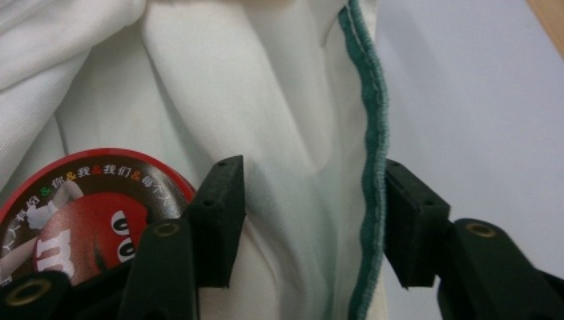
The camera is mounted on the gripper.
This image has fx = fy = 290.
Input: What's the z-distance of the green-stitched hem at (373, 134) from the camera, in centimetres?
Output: 8.6 cm
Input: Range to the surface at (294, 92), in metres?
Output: 0.144 m
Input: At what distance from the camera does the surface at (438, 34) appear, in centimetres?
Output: 21.7 cm
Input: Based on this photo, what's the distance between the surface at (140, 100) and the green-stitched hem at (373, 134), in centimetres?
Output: 13.2 cm
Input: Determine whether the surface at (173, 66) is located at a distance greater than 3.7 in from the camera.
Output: yes
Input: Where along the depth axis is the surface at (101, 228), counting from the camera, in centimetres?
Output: 8.7 cm
